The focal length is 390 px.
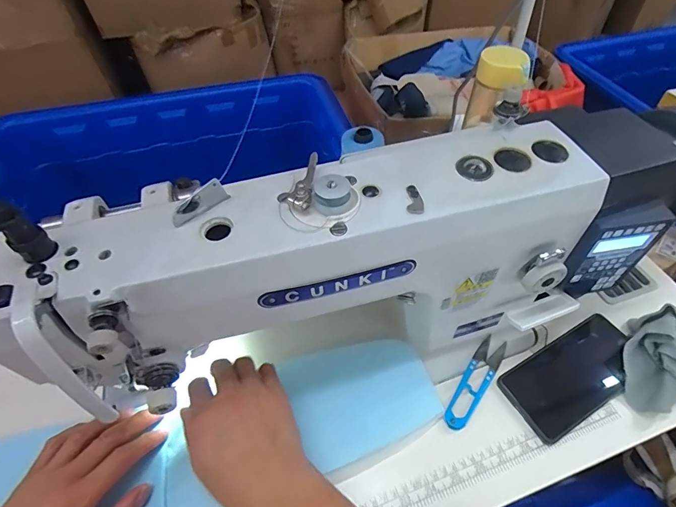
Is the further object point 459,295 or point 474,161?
point 459,295

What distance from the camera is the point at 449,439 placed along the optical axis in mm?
376

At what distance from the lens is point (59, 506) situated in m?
0.315

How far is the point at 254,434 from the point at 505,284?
26.1 cm

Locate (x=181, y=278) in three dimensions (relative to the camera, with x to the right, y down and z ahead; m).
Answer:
(-0.097, 0.015, 0.249)

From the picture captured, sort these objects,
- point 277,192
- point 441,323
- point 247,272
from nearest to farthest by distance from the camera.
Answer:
point 247,272 < point 277,192 < point 441,323

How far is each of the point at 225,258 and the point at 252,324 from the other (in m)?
0.067

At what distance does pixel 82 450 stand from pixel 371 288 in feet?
0.950

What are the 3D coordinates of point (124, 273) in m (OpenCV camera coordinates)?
(-0.132, 0.012, 0.252)

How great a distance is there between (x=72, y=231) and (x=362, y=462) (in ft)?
1.012

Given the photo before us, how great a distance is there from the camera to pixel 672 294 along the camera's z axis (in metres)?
0.459

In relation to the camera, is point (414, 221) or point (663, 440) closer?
point (414, 221)

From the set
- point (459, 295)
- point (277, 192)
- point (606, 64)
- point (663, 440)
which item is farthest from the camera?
point (606, 64)

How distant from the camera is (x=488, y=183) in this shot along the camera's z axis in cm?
29.1

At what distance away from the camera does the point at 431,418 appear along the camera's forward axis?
381 mm

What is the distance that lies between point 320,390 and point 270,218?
218mm

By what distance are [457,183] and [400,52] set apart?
1165mm

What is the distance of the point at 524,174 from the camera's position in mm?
294

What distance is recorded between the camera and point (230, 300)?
27.0cm

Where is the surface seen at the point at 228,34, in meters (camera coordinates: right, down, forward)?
(-0.505, -1.029, 1.851)

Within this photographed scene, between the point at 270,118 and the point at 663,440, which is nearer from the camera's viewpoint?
the point at 663,440

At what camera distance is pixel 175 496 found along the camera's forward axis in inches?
14.20

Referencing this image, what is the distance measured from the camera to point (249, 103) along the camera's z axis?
1165 mm
